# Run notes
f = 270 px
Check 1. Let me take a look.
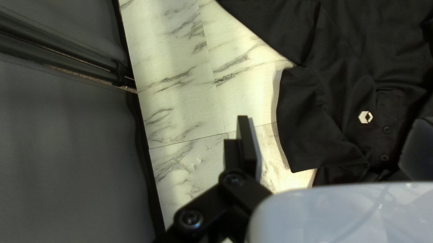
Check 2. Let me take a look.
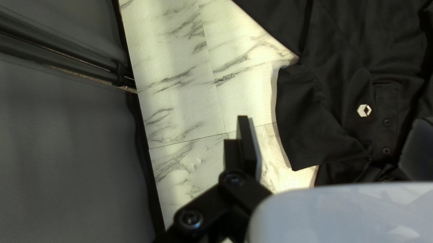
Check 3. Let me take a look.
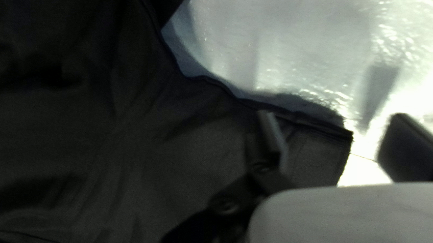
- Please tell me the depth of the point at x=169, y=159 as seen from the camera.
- 7.3 in
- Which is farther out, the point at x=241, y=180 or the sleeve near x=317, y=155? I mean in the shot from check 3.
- the sleeve near x=317, y=155
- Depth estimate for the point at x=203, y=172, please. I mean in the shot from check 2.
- 20.3 in
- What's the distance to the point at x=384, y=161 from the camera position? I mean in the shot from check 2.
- 18.2 in
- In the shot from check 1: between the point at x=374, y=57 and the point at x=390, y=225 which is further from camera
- the point at x=374, y=57
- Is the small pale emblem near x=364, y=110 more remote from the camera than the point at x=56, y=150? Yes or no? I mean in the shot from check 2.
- yes
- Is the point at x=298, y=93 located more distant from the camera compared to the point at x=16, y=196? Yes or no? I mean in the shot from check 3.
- no
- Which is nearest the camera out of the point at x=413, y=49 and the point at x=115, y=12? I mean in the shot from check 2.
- the point at x=413, y=49
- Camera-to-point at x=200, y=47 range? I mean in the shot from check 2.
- 20.7 in
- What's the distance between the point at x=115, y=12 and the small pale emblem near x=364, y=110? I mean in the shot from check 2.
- 19.7 in
